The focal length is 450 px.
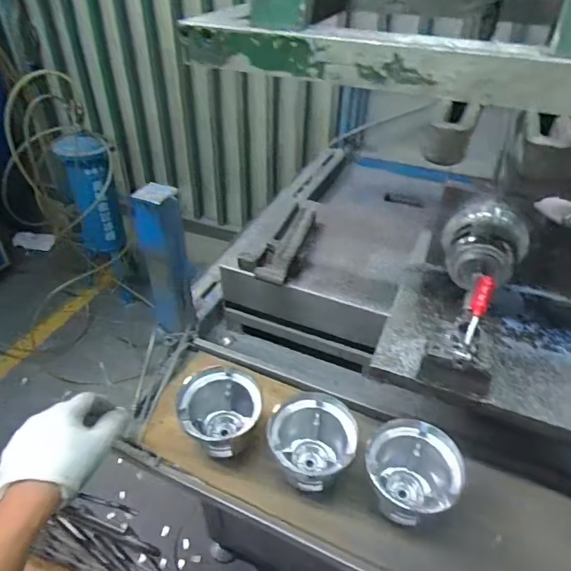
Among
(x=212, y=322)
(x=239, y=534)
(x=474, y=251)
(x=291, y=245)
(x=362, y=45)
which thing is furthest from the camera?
(x=239, y=534)

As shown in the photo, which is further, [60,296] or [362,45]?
[60,296]

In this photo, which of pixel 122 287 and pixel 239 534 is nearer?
pixel 239 534

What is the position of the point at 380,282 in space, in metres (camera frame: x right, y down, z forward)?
(0.139, -0.004, 0.661)

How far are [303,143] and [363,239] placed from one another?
955 mm

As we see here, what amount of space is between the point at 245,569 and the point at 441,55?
1.195 m

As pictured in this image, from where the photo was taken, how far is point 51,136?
172.3 centimetres

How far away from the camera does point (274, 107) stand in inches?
61.12

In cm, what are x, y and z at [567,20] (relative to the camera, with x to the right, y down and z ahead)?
(19.2, -18.1, 31.6)

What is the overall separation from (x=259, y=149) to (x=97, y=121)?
61.8cm

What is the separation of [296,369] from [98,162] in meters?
1.127

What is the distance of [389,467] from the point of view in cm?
49.1

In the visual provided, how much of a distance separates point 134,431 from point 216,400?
0.355 ft

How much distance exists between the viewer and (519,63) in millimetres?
329

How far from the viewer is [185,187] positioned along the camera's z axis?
1796 millimetres

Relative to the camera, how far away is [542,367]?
470 millimetres

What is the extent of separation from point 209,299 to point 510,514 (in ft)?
1.697

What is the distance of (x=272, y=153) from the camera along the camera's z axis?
5.361 feet

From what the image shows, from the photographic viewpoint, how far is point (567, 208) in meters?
0.441

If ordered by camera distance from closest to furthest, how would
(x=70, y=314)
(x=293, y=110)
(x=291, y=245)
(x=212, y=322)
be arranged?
(x=291, y=245)
(x=212, y=322)
(x=293, y=110)
(x=70, y=314)

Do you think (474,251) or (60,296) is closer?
(474,251)

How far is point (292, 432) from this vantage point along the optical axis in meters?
0.514

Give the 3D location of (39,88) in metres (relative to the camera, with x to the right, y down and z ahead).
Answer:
(-0.892, -0.715, 1.627)
